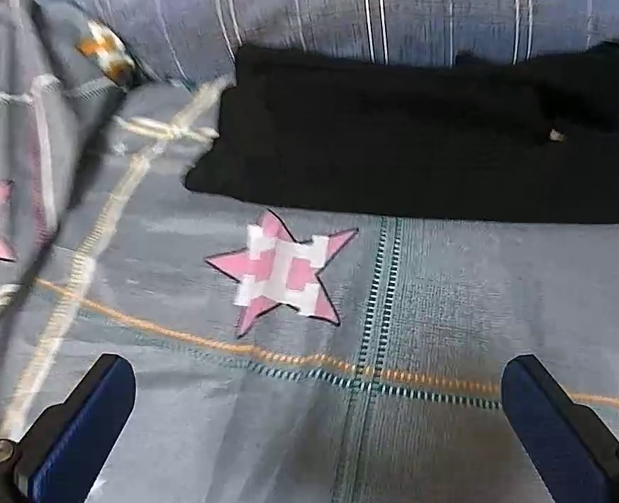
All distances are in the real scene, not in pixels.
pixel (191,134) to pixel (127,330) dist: 208 mm
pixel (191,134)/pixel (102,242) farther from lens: Pixel (191,134)
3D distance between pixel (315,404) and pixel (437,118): 244 mm
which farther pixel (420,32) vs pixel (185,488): Pixel (420,32)
